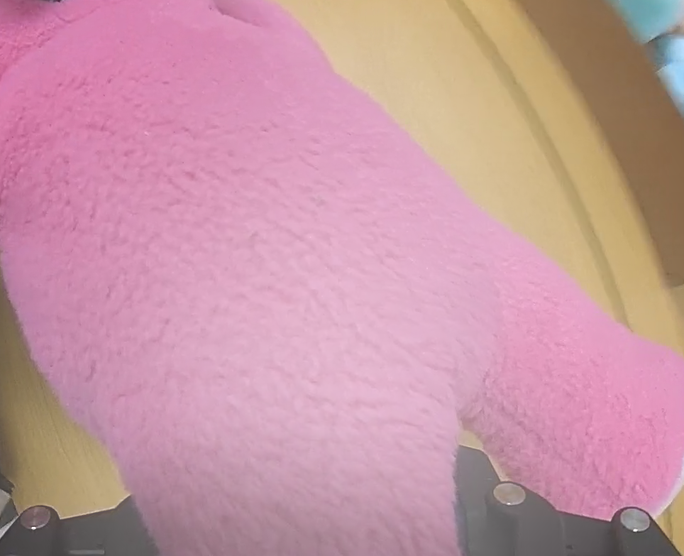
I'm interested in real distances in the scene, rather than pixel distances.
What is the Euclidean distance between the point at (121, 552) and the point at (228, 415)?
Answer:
0.035 m
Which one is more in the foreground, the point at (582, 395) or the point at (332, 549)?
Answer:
the point at (332, 549)
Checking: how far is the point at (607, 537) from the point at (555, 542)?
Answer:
0.020 m
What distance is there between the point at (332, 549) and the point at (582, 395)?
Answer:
0.084 m
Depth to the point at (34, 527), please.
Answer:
0.060 m
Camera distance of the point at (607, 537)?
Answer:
0.067 m
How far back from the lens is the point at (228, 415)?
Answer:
0.070 m
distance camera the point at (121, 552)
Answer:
0.061 m
